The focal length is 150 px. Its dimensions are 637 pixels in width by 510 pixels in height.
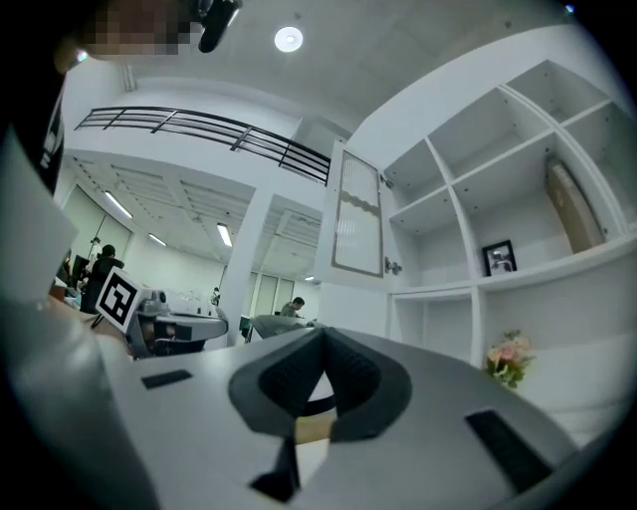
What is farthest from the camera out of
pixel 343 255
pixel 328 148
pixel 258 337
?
pixel 328 148

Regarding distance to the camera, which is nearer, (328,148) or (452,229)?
(452,229)

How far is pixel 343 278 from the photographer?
43.3 centimetres

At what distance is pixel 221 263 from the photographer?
5648 mm

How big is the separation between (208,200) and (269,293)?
410.0 cm

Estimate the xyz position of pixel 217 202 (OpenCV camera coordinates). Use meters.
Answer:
(-1.937, -0.951, 2.377)

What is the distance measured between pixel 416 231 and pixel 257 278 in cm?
588.1

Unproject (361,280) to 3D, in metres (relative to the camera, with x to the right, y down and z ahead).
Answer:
(0.124, 0.083, 0.458)

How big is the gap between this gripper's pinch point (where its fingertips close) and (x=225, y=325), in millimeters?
172

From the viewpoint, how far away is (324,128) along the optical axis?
3.08 m

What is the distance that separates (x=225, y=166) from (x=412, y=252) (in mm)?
2133

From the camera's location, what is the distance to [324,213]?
0.47 meters

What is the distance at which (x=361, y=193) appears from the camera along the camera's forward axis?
578 millimetres

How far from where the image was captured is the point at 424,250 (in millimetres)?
649

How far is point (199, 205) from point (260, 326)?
120.77 inches

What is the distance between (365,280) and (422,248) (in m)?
0.42

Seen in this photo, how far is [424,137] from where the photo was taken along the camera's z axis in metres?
0.48

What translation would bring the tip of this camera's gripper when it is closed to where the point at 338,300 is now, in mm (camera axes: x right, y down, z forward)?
(151, 344, 1146)

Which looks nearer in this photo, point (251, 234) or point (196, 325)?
point (196, 325)

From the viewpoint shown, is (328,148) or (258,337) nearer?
(258,337)

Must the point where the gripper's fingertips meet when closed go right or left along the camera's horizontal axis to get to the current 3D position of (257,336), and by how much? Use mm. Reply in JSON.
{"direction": "left", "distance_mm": 350}

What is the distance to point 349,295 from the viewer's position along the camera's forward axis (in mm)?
1144

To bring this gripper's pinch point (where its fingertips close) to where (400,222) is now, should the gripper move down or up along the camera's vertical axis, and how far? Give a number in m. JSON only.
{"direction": "up", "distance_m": 0.194}

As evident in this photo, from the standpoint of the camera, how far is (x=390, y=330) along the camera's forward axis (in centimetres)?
46.4

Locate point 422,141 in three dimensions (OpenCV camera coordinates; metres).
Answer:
(0.450, -0.503, 0.506)

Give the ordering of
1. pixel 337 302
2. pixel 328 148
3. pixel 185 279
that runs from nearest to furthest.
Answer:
1. pixel 337 302
2. pixel 328 148
3. pixel 185 279

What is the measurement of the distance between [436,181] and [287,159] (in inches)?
94.93
